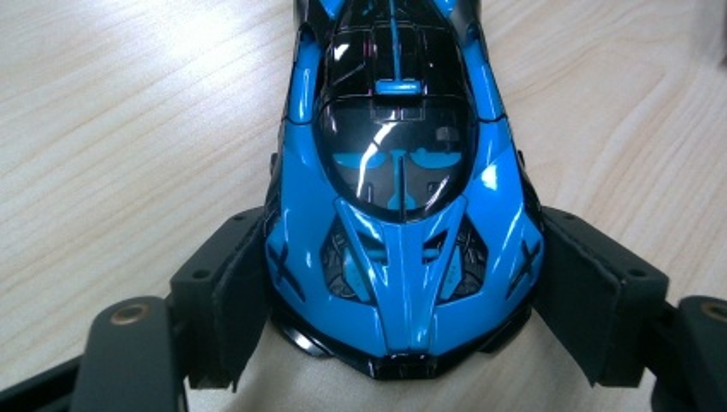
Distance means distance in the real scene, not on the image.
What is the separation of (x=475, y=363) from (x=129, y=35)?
0.186 m

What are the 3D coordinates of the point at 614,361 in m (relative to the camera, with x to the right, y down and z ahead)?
(0.044, 0.027, 0.064)

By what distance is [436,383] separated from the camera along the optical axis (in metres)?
0.092

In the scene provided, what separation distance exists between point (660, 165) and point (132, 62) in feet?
0.665

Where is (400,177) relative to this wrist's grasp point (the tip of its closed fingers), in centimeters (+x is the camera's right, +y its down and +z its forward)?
(-0.2, -1.4, -3.1)

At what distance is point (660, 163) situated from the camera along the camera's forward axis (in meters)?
0.126

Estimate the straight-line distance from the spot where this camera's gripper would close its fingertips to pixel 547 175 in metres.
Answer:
0.056

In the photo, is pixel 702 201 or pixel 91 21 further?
pixel 91 21

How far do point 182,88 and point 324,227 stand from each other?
10.3 centimetres

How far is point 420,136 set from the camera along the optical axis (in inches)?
3.34

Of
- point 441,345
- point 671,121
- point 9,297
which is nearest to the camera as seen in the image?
point 441,345

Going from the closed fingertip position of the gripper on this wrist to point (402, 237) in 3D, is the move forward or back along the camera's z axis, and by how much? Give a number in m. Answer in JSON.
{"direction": "back", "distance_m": 0.036}

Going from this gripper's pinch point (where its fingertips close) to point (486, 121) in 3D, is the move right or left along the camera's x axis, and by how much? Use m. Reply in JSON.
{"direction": "right", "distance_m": 0.020}

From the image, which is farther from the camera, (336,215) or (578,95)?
(578,95)

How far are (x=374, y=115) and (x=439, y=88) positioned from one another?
0.057 ft

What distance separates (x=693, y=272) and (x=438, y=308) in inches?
3.45

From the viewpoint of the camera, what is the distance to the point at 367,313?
0.241ft

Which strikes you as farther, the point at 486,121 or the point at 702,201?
the point at 702,201

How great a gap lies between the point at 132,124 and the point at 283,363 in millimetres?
103

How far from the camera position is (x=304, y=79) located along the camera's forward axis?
0.313ft

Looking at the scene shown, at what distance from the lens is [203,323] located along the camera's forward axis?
62mm

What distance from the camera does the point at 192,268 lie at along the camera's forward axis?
6.6cm

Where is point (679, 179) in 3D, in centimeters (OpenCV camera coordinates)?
(10.5, -0.9, 12.3)

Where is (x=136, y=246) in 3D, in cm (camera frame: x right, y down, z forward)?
(-6.8, 1.2, 11.1)

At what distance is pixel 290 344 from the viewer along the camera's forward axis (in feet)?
0.312

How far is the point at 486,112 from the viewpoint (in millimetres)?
92

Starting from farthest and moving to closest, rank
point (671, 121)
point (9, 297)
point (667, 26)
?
point (667, 26)
point (671, 121)
point (9, 297)
